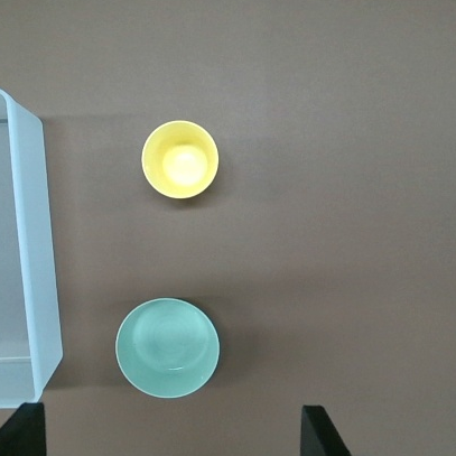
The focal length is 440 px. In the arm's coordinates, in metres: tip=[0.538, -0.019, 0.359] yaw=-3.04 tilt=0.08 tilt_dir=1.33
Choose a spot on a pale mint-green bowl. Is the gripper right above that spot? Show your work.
Pale mint-green bowl: at (168, 341)
Going straight down, the gripper lands at: (202, 251)
Gap right in the image ≈ -0.044 m
Gap up in the image ≈ -0.113 m
Image right, in the arm's axes = (cos(yaw), sin(yaw)) = (cos(-3.04), sin(-3.04)) = (-0.995, -0.101)
Image up, in the arm's axes = (-sin(yaw), cos(yaw)) = (0.101, -0.995)
Move = gap right × image right + gap up × image up = -0.044 × (-0.995, -0.101) + (-0.113) × (0.101, -0.995) = (0.032, 0.117) m
Target = tip + move = (0.538, -0.019) + (0.032, 0.117) = (0.570, 0.098) m
Distance to move = √(0.032² + 0.117²) = 0.121 m
Lined up (within 0.02 m)? 0.121 ≥ 0.02, so no
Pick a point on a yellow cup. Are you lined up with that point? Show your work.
Yellow cup: at (180, 156)
Going straight down, the gripper lands at: (202, 251)
Gap right in the image ≈ -0.024 m
Gap up in the image ≈ 0.114 m
Image right, in the arm's axes = (cos(yaw), sin(yaw)) = (cos(-3.04), sin(-3.04)) = (-0.995, -0.101)
Image up, in the arm's axes = (-sin(yaw), cos(yaw)) = (0.101, -0.995)
Move = gap right × image right + gap up × image up = -0.024 × (-0.995, -0.101) + 0.114 × (0.101, -0.995) = (0.035, -0.111) m
Target = tip + move = (0.538, -0.019) + (0.035, -0.111) = (0.573, -0.130) m
Distance to move = √(0.035² + (-0.111)²) = 0.116 m
Lined up (within 0.02 m)? 0.116 ≥ 0.02, so no
